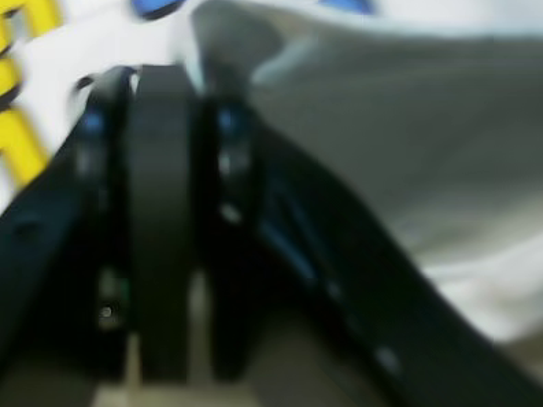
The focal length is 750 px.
Q: Seen from the camera, which is farther off, the spot at (436,361) or the spot at (181,243)?
A: the spot at (181,243)
Q: Judge whether the spot at (285,307) lies more than 5 centimeters away from the camera.
A: yes
Q: Depth-wise, the spot at (157,325) or the spot at (335,299): which comes first?
A: the spot at (335,299)
Q: Tell me how far into the scene the spot at (52,18) sits, measured from the camera.
A: about 30 centimeters
